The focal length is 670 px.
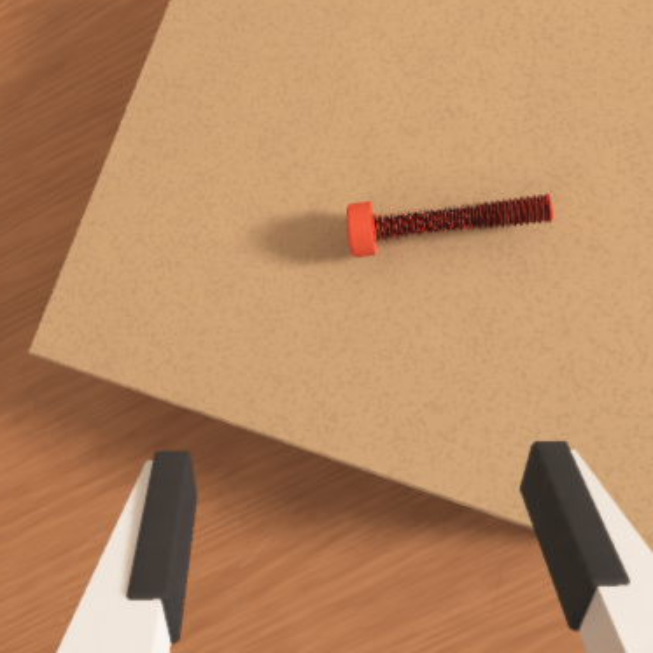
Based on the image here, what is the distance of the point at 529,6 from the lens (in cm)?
19.8

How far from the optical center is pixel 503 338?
182mm

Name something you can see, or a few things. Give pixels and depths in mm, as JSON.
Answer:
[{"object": "bolt", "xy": [463, 217], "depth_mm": 179}, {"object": "box", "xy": [415, 114], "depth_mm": 198}]

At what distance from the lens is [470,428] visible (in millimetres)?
179

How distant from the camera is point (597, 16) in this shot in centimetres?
19.3

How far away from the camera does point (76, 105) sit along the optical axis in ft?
0.946

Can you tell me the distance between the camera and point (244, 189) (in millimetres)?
204

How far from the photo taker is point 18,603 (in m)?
0.251

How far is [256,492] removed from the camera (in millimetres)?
242
